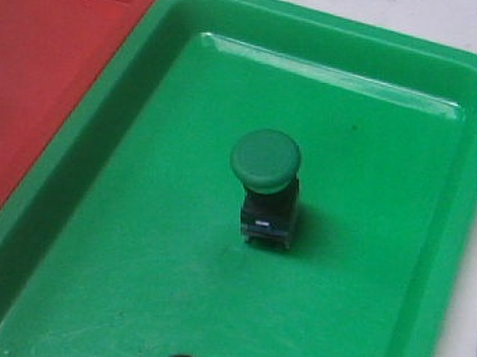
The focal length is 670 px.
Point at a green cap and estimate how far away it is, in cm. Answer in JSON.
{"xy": [265, 158], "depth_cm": 35.4}
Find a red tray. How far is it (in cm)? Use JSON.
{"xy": [14, 14], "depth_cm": 50.9}
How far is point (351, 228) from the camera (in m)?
0.419
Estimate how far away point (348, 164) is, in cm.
44.4
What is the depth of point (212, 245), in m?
0.411
